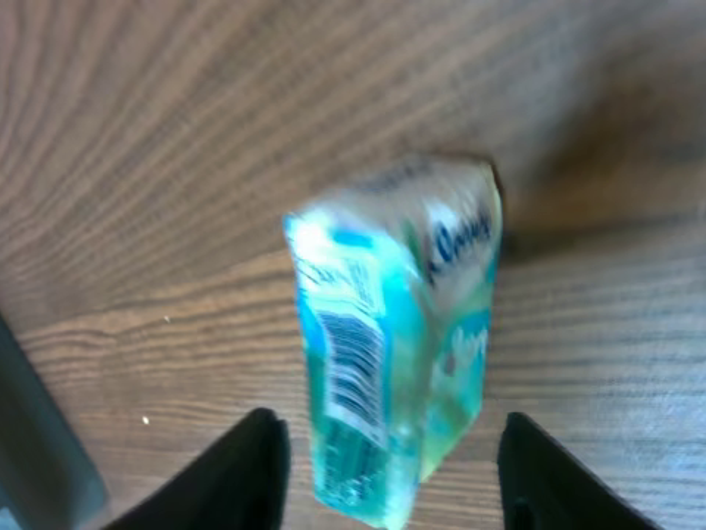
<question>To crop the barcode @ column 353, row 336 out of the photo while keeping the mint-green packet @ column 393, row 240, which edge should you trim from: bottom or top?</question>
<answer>bottom</answer>
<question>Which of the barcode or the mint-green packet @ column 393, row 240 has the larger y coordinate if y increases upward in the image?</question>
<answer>the mint-green packet</answer>
